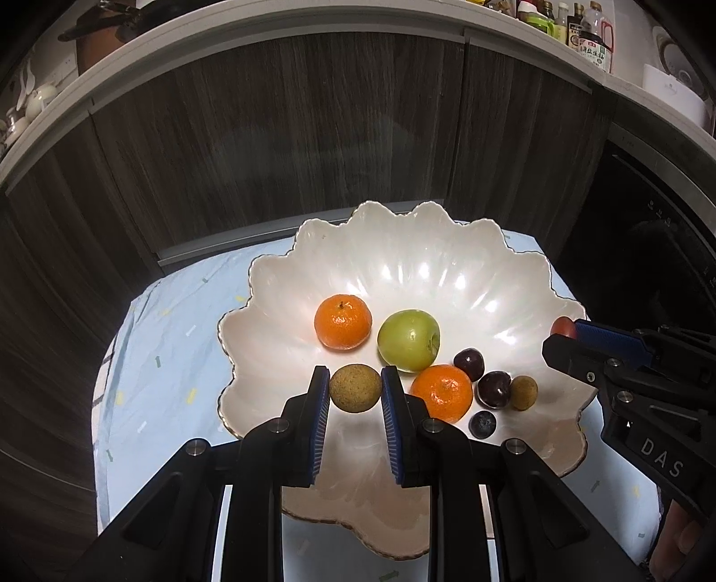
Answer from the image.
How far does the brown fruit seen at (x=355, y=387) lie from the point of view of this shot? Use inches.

Approximately 4 in.

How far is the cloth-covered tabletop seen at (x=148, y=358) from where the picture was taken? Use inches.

Approximately 9 in.

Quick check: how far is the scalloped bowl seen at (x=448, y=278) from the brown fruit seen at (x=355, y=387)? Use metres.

Approximately 0.20 m.

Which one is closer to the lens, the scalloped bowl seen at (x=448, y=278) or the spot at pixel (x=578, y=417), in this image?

The spot at pixel (x=578, y=417).

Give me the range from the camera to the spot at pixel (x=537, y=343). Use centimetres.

Approximately 21 cm.

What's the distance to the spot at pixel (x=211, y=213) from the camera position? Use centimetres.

Approximately 42 cm.

